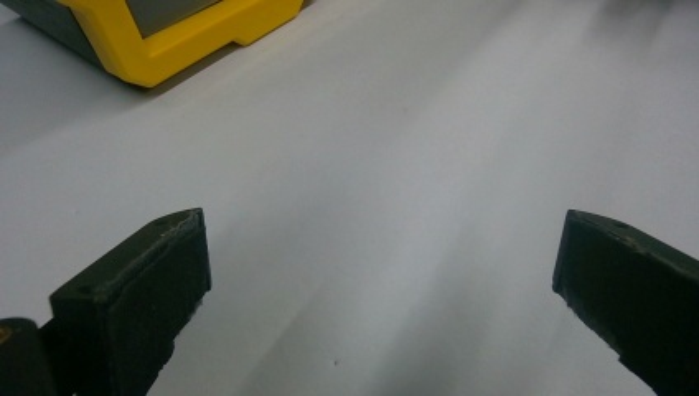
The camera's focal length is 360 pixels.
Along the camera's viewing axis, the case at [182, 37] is 18.9 cm out.
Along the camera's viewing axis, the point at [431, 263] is 14.5 cm out.
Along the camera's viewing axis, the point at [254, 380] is 11.7 cm out.
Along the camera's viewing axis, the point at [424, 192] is 16.6 cm out.
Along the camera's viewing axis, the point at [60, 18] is 16.9 cm out.
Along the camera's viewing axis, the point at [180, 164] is 17.0 cm out.
